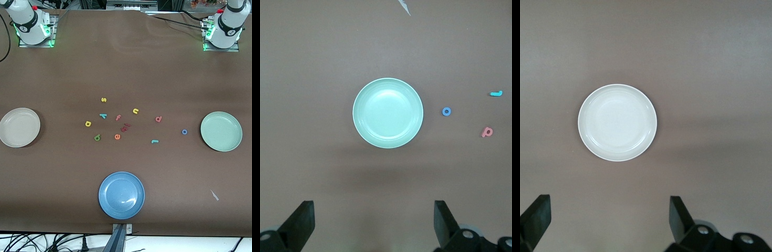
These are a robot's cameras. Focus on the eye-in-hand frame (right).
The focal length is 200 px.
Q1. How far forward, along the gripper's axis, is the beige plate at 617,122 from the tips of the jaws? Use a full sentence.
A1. Along where the gripper points, the separation between its tips and the beige plate at 617,122 is 37.1 centimeters.

